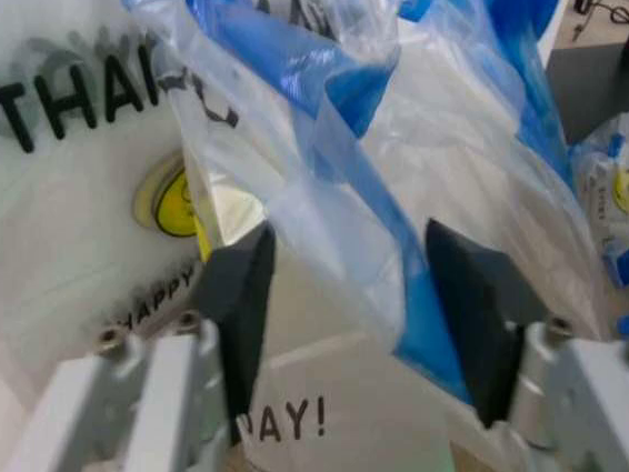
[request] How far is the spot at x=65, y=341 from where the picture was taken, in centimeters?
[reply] 26.2cm
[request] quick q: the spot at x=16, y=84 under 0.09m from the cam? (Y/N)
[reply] N
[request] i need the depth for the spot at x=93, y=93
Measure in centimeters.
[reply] 22.0cm
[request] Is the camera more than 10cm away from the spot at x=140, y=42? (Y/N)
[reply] Y
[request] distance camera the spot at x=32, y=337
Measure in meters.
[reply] 0.245m
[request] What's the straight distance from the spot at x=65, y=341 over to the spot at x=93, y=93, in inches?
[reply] 5.4in
